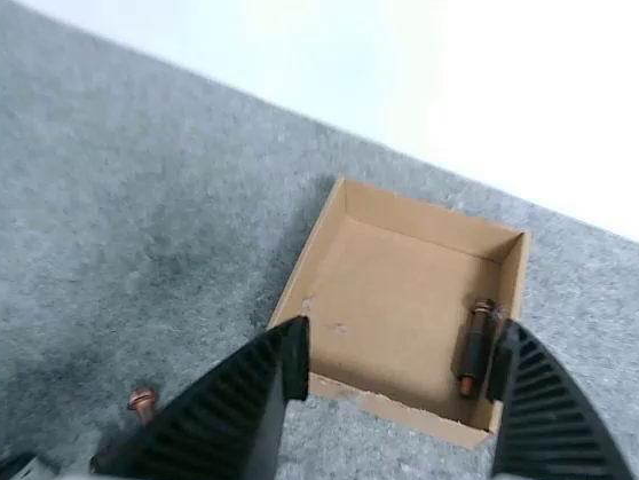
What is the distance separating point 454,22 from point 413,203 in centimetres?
12.9

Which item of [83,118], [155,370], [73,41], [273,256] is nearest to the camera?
[155,370]

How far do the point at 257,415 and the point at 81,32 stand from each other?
22.87 inches

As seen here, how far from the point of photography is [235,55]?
1.585 feet

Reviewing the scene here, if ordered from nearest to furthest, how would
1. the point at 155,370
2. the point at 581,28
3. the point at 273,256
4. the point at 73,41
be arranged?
1. the point at 581,28
2. the point at 155,370
3. the point at 273,256
4. the point at 73,41

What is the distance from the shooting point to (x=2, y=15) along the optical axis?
0.574 m

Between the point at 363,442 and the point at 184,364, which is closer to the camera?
the point at 363,442

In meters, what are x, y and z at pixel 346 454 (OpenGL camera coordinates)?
(0.018, -0.139, -0.338)

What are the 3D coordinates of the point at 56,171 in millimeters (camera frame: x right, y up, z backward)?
(-226, 59, -462)

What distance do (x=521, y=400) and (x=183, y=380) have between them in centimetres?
30.7

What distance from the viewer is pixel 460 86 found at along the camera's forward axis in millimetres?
390

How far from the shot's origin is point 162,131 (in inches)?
19.12

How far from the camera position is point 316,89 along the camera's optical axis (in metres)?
0.466

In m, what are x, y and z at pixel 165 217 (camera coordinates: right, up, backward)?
(-0.127, 0.019, -0.436)

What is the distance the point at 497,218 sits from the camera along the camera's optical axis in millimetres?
434

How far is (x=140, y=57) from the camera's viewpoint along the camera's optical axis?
21.20 inches

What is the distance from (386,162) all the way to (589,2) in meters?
0.207

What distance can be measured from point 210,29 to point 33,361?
30.8cm

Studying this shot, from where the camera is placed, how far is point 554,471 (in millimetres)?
79

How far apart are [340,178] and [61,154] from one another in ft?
0.846

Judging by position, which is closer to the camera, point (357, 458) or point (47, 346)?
point (357, 458)

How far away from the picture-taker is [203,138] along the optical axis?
1.578ft
